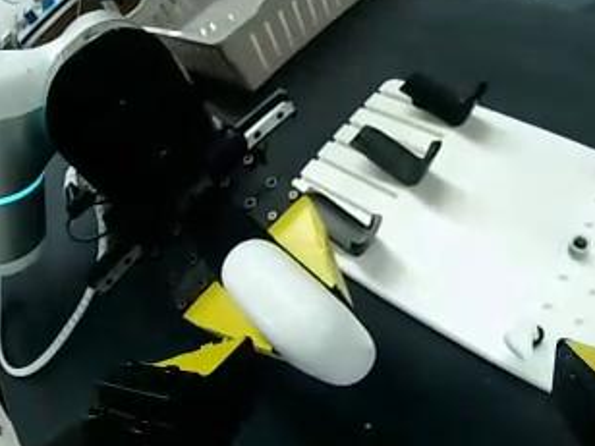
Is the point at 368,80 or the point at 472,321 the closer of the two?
the point at 472,321

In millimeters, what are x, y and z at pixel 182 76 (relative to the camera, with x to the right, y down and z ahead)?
(-57, -67, 179)

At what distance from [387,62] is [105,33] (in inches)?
11.10

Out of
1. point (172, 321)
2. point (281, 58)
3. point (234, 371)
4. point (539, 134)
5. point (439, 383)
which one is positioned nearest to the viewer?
point (234, 371)

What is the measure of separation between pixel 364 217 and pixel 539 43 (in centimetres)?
23.8

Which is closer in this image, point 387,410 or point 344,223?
point 387,410

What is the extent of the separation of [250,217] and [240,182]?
0.025 m

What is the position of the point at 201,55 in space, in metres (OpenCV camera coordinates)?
(-0.112, -0.176, 0.410)

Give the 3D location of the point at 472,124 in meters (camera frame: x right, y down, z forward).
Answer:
(0.125, -0.072, 0.269)

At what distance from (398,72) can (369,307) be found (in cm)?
22.1

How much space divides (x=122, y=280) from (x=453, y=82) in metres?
0.344

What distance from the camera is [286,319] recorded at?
0.368ft

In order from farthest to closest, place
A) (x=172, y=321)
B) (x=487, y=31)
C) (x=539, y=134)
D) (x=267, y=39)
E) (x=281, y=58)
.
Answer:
1. (x=281, y=58)
2. (x=267, y=39)
3. (x=487, y=31)
4. (x=172, y=321)
5. (x=539, y=134)

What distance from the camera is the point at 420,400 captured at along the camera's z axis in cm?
20.3

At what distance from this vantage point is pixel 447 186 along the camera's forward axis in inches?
9.98

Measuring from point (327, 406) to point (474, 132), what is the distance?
21.1 cm

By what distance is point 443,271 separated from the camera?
22.7cm

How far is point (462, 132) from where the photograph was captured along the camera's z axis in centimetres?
27.0

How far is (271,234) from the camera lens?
149mm

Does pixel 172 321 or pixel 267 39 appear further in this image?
pixel 267 39

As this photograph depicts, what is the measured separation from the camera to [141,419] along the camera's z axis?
0.070m

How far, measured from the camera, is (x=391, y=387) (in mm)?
215

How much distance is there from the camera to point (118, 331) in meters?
0.326
